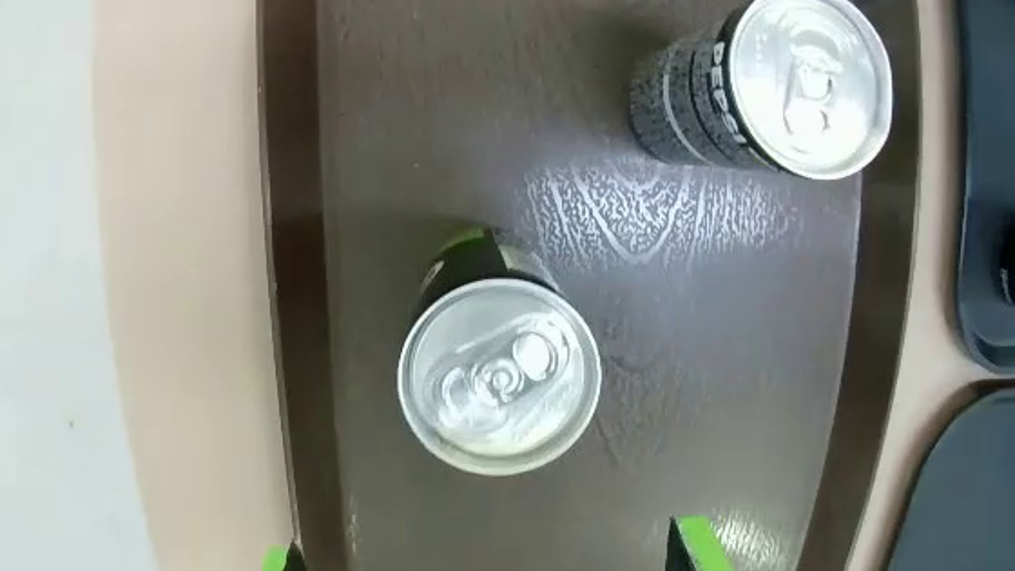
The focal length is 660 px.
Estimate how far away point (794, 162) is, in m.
0.147
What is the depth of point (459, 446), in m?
0.172
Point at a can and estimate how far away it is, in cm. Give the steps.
Location: (497, 359)
Endpoints: (407, 421), (568, 303)
Apparent size = √((568 - 407)² + (421 - 303)²) = 200 px
Physical size ≈ 5.1 cm
Depth = focal length · physical size / apparent size = 660 · 5.1 / 200 = 16.8 cm
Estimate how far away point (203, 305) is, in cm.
28.9
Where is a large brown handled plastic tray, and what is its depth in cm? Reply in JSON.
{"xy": [454, 49], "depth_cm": 25.1}
